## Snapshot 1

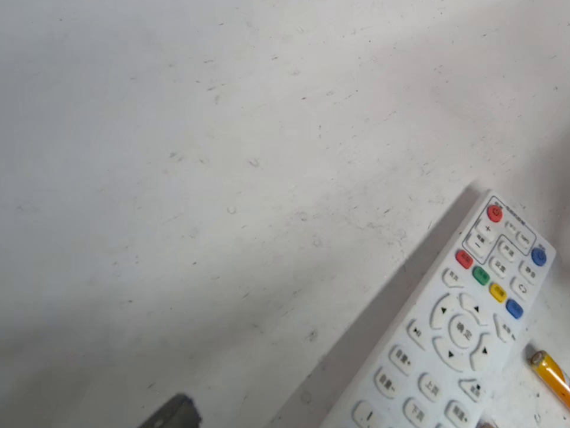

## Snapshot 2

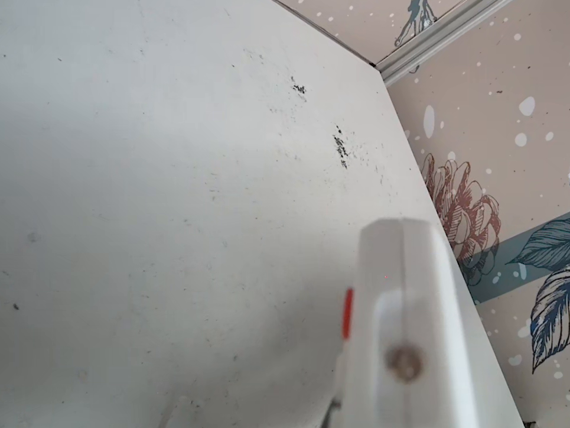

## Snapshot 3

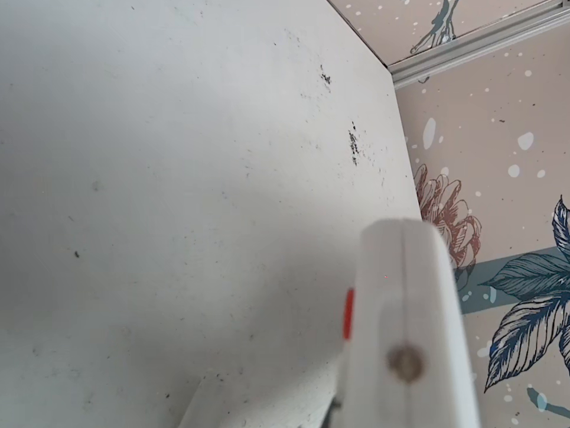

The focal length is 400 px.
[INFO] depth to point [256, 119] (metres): 0.365
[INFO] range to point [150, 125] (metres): 0.271
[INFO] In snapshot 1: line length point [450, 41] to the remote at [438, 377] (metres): 0.199
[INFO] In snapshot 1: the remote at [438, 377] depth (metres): 0.156
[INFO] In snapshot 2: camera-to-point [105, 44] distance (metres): 0.332
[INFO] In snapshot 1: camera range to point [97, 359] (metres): 0.168
